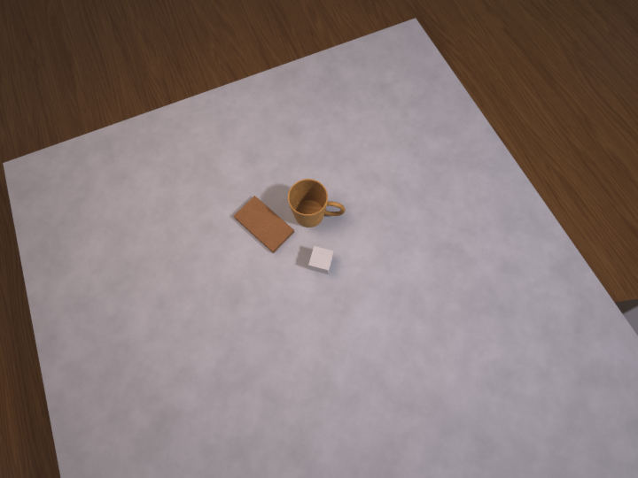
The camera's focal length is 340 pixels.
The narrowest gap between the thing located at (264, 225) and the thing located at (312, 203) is 0.02 metres.
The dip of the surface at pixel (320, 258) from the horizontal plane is 0°.
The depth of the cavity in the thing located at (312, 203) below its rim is 0.09 metres.
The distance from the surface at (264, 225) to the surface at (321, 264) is 0.17 metres.
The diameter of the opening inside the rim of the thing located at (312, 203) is 0.08 metres.
